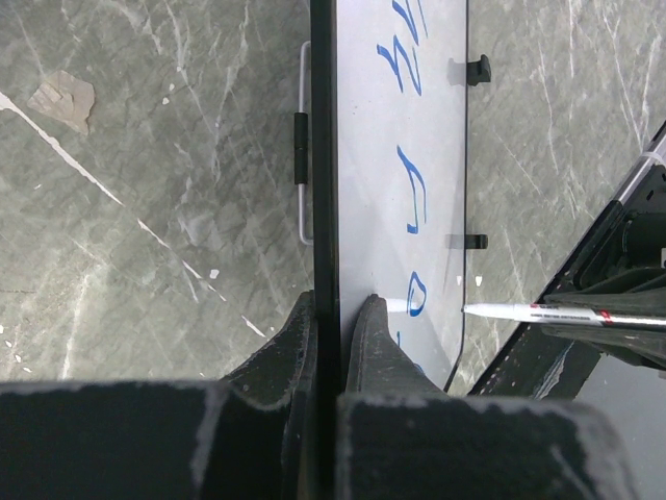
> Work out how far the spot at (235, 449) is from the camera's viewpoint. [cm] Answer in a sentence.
The image puts the spot at (235, 449) at a depth of 4.0 cm.
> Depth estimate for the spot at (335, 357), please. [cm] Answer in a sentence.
From the viewpoint of this photo, the spot at (335, 357) is 9.3 cm away.
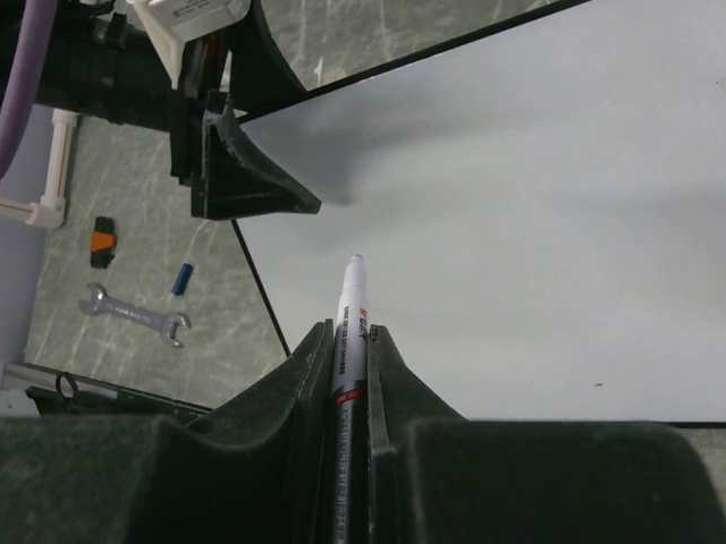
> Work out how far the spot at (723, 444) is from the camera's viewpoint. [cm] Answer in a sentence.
The image puts the spot at (723, 444) at a depth of 36.0 cm.
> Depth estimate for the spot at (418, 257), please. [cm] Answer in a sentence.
From the viewpoint of this photo, the spot at (418, 257) is 38.9 cm away.
